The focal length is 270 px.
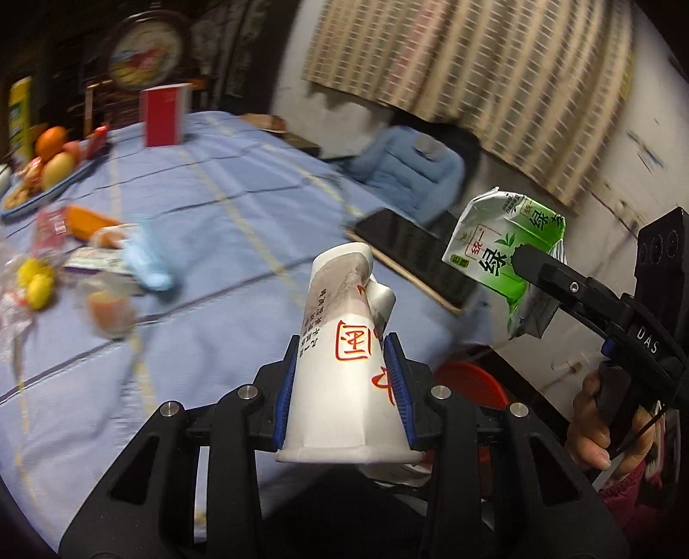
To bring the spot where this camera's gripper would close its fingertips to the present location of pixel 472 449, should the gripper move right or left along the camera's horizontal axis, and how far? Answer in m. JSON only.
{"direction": "right", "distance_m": 0.032}

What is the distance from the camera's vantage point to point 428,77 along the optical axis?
0.759 metres

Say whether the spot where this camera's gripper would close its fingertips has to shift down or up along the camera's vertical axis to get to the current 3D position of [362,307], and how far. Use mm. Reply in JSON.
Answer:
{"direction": "up", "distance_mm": 22}

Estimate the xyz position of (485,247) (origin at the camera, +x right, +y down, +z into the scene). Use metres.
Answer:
(0.097, -0.020, 0.165)

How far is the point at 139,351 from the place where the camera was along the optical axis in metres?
0.155

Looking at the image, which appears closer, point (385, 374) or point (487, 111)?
point (385, 374)

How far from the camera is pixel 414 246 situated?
0.307 metres

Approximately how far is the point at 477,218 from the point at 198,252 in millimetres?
262

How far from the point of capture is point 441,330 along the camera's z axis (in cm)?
24.8

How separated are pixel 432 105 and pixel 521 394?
137.9cm

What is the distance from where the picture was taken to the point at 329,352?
0.290 ft

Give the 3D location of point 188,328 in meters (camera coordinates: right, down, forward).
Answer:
(-0.128, 0.043, 0.186)

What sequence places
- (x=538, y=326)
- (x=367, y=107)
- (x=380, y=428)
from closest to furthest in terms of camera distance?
(x=380, y=428) < (x=538, y=326) < (x=367, y=107)

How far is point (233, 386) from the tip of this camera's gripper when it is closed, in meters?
0.095

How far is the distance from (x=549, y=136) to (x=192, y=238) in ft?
2.928

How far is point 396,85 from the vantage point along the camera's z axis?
82.3 centimetres

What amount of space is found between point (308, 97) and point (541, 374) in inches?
77.73

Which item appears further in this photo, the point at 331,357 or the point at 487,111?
the point at 487,111

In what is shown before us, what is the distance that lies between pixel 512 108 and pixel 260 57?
5.182 feet

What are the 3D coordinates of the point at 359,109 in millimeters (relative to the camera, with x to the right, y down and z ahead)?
(70, -842, 1151)

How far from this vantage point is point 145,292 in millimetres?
193

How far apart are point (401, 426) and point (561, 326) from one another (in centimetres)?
117.6

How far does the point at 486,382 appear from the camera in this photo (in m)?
0.451

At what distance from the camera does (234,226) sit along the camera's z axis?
11.57 inches

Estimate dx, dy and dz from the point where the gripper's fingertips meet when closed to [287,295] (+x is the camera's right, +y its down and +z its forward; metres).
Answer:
(-0.053, -0.016, 0.108)

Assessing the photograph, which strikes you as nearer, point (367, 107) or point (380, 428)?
point (380, 428)

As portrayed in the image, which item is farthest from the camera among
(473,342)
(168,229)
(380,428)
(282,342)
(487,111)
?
(487,111)
